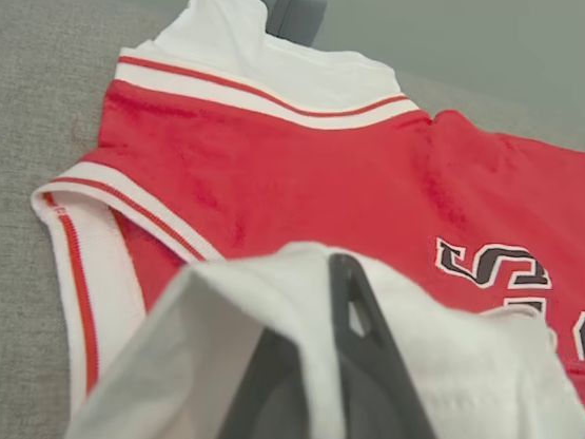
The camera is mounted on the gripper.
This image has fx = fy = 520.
### What's the distance from my viewpoint to the spot at (181, 105)?
0.229 m

### In three-dimensional space, how far apart are the spot at (436, 154) and the spot at (86, 277)?
0.189 m

### From the camera's point of view, is the spot at (356, 120) or the spot at (114, 309) farther away?
the spot at (356, 120)

### Find the distance between the spot at (11, 352) and the camera.
0.151 m

### What's the distance from my viewpoint to the spot at (346, 407)?
0.072 m

### does the spot at (436, 154) sit further than 0.6 m away from the lens
nope

### Tell me the distance from the viewpoint to the spot at (86, 277).
0.170 m

### How far is the spot at (11, 352) away from the spot at (181, 105)?
0.124 m

